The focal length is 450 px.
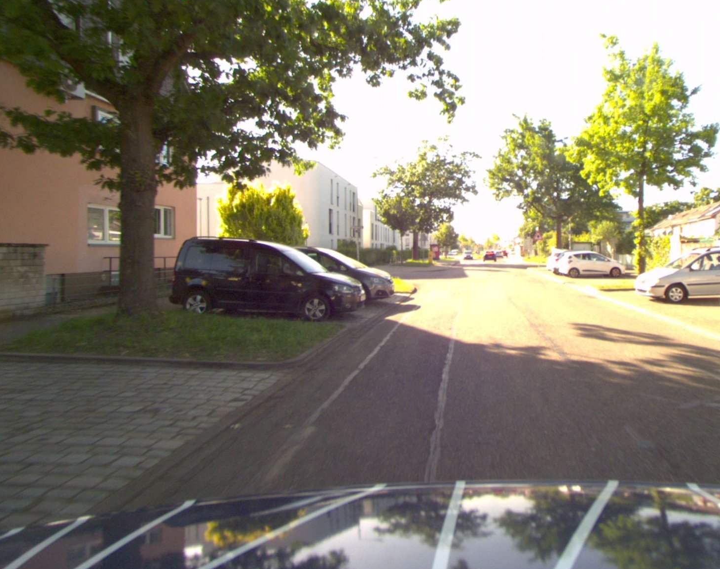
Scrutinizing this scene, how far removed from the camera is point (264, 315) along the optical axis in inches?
431

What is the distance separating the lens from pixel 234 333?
28.2 ft

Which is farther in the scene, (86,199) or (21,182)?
(86,199)

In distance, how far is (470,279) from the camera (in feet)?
76.3

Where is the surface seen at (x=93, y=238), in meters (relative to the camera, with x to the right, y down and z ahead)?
(-8.20, -1.55, 16.80)

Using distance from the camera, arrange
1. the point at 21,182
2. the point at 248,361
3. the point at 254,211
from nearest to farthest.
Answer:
1. the point at 248,361
2. the point at 21,182
3. the point at 254,211

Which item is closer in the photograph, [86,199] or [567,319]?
[567,319]

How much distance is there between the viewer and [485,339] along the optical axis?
26.5 ft

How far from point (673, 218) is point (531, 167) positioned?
54099mm

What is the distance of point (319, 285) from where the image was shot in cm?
1055

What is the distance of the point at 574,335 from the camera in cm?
807

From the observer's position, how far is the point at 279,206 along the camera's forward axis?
75.7 feet

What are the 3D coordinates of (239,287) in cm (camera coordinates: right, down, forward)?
(-249, 3, 1090)

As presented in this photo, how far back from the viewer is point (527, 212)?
3488 centimetres

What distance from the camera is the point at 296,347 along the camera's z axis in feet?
26.1

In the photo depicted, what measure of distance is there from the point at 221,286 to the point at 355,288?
2.91 m

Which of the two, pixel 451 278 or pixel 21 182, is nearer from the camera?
pixel 21 182

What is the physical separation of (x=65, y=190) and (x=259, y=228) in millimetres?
7808

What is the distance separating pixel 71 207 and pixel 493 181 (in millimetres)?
28626

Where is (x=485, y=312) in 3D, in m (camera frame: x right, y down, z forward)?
(3.38, 0.76, 11.55)

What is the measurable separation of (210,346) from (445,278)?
60.9 ft

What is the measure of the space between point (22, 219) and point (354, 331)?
9.93 metres

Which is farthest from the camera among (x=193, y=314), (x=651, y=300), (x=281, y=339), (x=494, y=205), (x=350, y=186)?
(x=350, y=186)
